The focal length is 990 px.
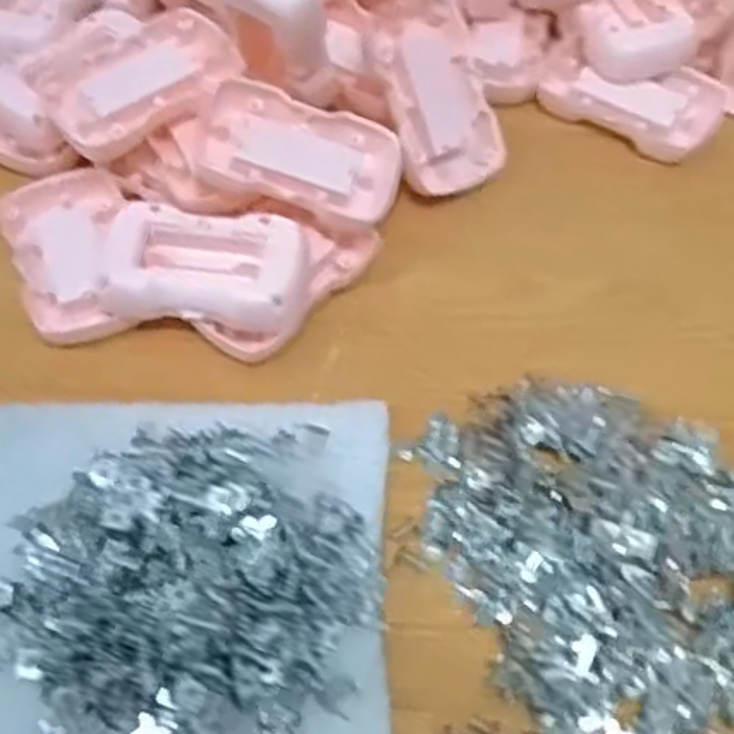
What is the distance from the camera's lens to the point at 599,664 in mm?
345

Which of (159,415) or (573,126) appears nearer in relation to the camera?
(159,415)

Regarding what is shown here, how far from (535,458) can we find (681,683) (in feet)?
0.310

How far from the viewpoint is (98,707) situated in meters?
0.322

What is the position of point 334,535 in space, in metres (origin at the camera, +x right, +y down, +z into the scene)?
(-0.012, 0.061, 0.361)

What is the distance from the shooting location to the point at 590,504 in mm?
365

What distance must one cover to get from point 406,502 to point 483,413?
0.049 metres

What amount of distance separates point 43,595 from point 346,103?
0.882 ft

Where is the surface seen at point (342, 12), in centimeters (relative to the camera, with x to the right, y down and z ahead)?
(-1.3, -18.2, 51.0)

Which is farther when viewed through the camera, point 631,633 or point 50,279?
point 50,279

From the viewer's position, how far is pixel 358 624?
0.344 m

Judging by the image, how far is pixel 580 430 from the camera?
0.395 m

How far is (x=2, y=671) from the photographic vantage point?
13.14 inches

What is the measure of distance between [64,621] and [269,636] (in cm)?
7.0

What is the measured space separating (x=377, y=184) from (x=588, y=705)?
236 millimetres

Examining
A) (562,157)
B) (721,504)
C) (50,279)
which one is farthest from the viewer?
(562,157)

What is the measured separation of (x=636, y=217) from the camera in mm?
475

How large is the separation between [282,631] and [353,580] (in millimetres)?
33

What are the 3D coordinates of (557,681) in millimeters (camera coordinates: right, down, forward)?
(65, 108, 343)

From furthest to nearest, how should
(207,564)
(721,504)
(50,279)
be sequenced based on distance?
(50,279) → (721,504) → (207,564)

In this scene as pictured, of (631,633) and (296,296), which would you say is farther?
(296,296)

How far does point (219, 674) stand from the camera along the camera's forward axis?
32.4cm

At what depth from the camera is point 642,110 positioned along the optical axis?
0.497 metres
